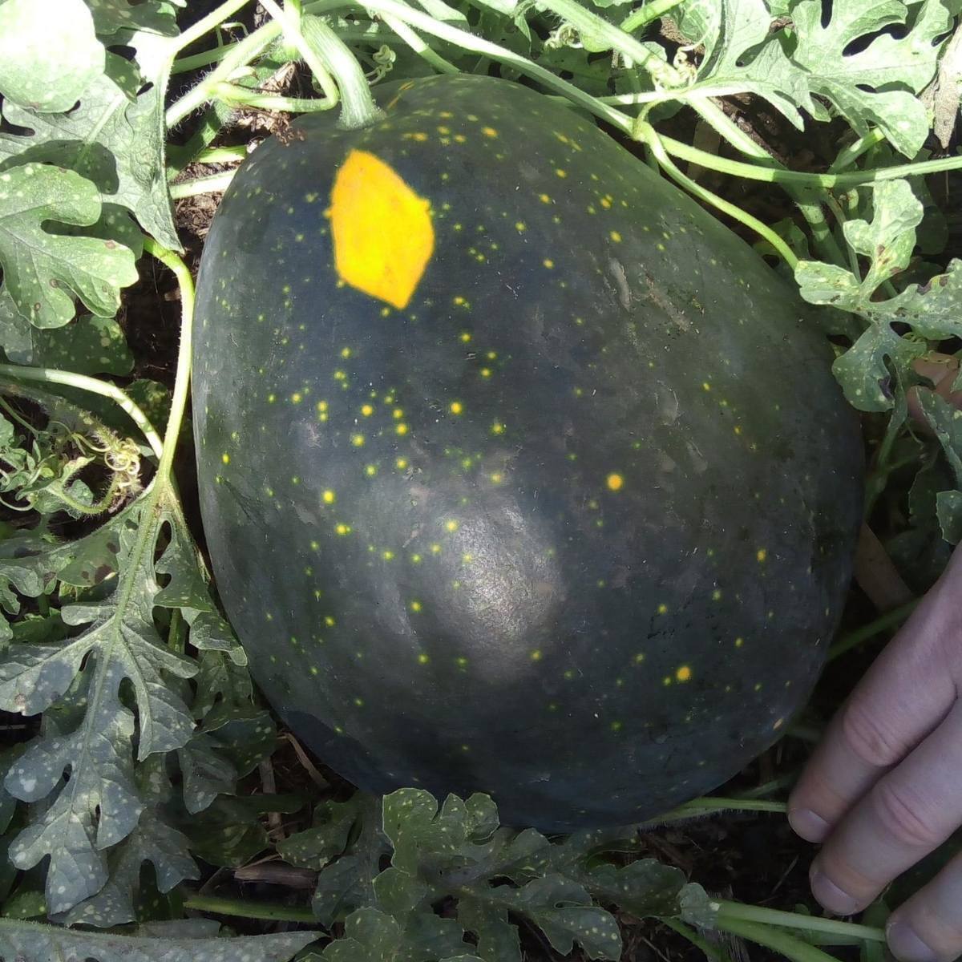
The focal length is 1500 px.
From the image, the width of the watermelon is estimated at 0.194 meters.
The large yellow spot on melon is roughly 0.024 meters across.
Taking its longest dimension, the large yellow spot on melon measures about 0.040 meters.
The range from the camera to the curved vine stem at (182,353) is 0.430 meters.
